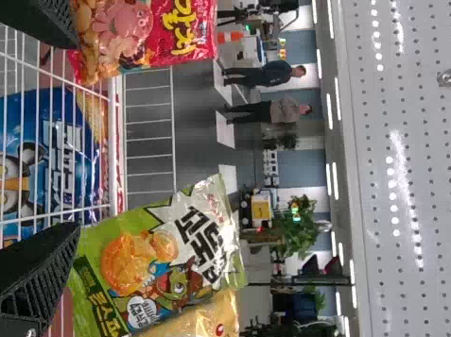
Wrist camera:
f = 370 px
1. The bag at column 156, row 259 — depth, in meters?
0.462 meters.
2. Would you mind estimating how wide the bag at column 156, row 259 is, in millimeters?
146 millimeters.
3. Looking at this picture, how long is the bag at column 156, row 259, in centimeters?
23.0 centimeters.
